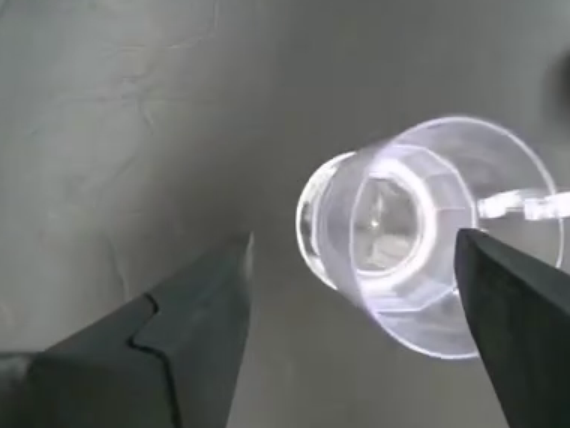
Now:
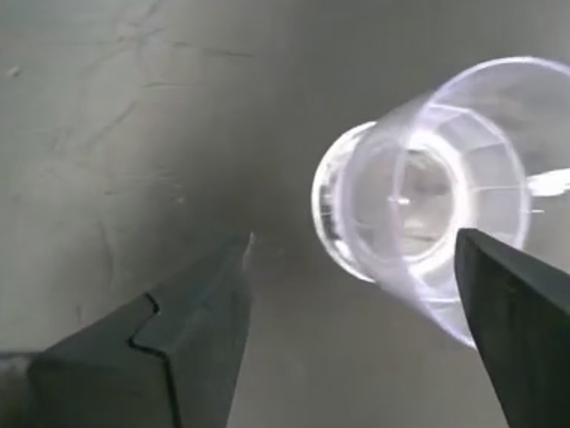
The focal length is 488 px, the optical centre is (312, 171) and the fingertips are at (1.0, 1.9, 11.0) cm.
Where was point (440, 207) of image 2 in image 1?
[405, 226]
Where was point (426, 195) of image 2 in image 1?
[393, 216]
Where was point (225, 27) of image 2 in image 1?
[212, 80]
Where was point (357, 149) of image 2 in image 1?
[333, 179]
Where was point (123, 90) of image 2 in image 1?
[126, 138]
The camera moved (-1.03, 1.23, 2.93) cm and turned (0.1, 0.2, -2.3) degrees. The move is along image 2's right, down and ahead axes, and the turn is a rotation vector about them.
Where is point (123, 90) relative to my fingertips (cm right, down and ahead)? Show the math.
Match in image 1: (126, 138)
Lens distortion: small
Without the rotation = (126, 138) rotated by (-0.1, -0.2, 2.3) degrees = (126, 131)
Shift in y = 131 - 90 = 41 px
Pixels from centre = 131 - 171 = -40 px
Depth = (focal length * move down - pixels from centre * move ahead) / shift = (488 * 1.23 - (-40) * 2.93) / 41 = (600.24 - (-117.2)) / 41 = 717.44 / 41 = 17.5 cm
Right of the camera = (x - centre x) * depth / focal length = (123 - 312) * 17.5 / 488 = -6.8 cm
Down from the camera = (y - centre y) * depth / focal length = (90 - 171) * 17.5 / 488 = -2.9 cm
From the fingertips = (right, down, depth) - fingertips = (-6.8, -2.9, 17.5) - (1.0, 1.9, 11.0) = (-7.8, -4.8, 6.5) cm
Between the fingers? no
